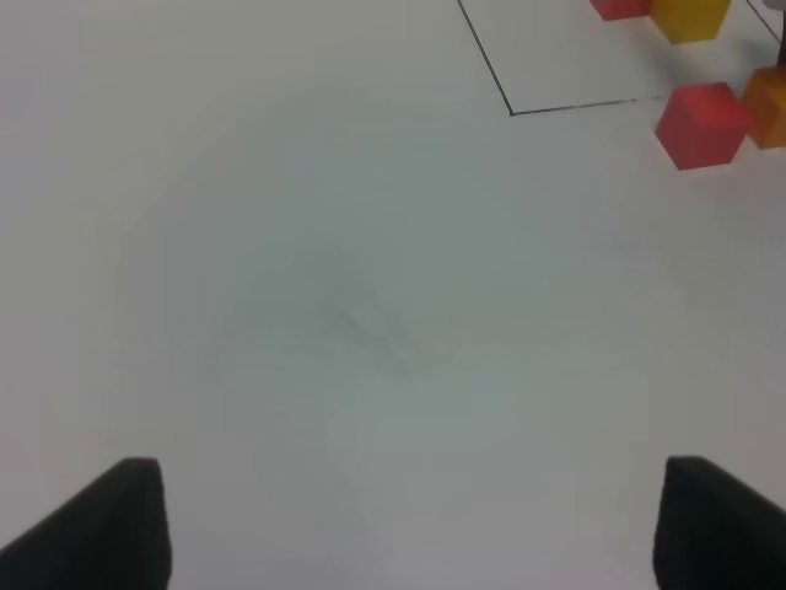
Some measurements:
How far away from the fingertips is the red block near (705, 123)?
approx. 39.2 centimeters
